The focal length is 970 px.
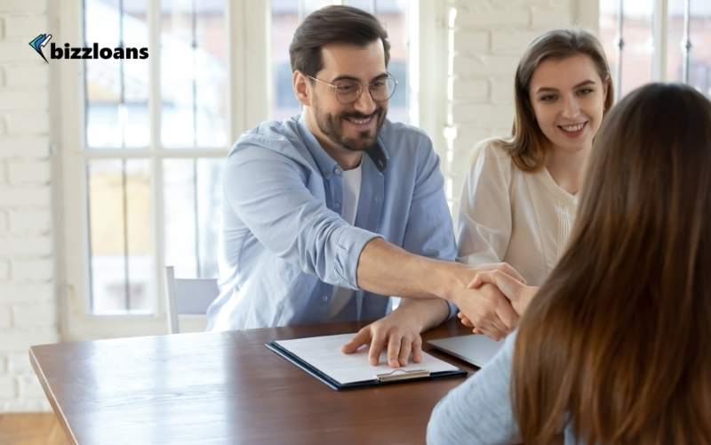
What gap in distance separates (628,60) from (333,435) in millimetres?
2658

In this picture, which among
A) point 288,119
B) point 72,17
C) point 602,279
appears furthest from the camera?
point 72,17

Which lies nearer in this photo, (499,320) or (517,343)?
(517,343)

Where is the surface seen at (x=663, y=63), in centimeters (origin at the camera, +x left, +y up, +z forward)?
(-115, 59, 362)

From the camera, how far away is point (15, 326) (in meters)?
3.37

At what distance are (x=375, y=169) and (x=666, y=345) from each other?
4.57 feet

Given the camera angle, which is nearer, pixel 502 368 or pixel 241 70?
pixel 502 368

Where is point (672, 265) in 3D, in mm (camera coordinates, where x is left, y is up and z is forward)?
(-340, -46, 1035)

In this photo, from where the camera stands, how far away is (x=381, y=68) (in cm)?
232

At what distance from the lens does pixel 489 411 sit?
113cm

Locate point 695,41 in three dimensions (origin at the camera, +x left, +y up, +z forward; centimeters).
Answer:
(-128, 68, 362)

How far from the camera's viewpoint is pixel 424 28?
3.50m

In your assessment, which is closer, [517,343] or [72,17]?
[517,343]

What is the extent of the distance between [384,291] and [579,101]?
0.94m

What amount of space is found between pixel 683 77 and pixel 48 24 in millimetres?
2327

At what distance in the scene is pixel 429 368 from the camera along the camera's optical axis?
1672 millimetres

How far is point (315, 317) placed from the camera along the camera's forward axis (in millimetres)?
2250

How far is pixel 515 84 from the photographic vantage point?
2.64 m

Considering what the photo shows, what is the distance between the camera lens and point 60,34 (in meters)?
3.37

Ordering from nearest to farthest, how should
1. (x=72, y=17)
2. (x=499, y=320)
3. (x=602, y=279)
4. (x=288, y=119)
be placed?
(x=602, y=279), (x=499, y=320), (x=288, y=119), (x=72, y=17)

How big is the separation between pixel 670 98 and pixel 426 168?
1385mm

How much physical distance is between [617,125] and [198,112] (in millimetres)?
2609

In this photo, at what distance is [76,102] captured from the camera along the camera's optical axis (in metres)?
3.42
